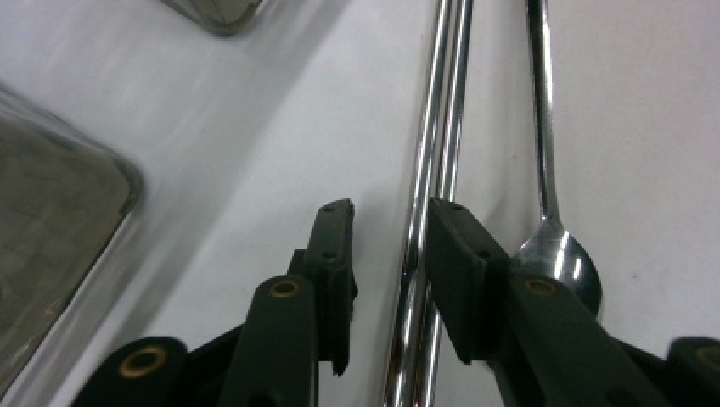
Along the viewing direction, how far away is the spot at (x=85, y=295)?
116 mm
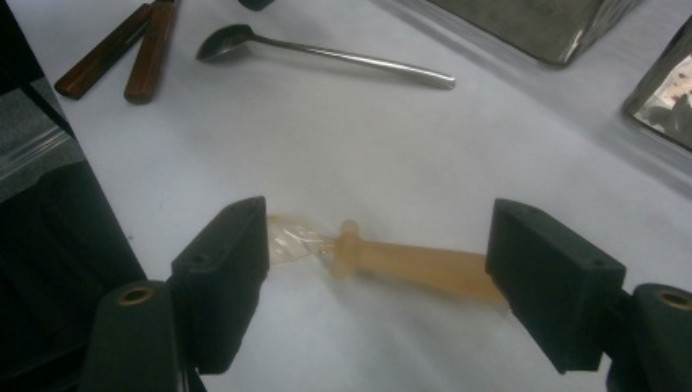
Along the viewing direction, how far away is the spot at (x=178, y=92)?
236 mm
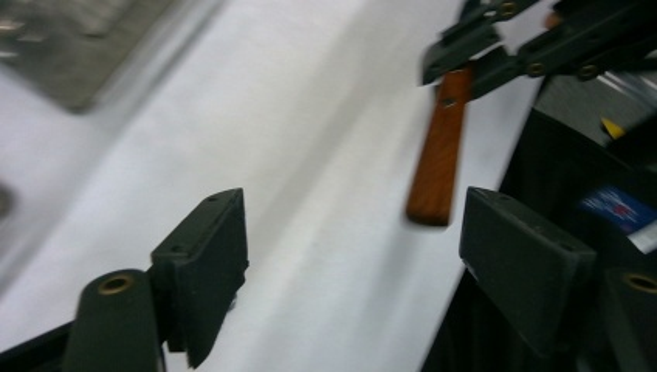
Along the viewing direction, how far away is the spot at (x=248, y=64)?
218 mm
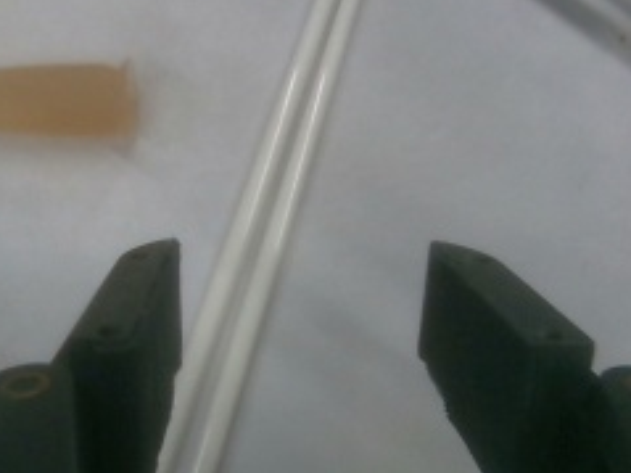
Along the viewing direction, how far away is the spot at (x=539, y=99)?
165 mm
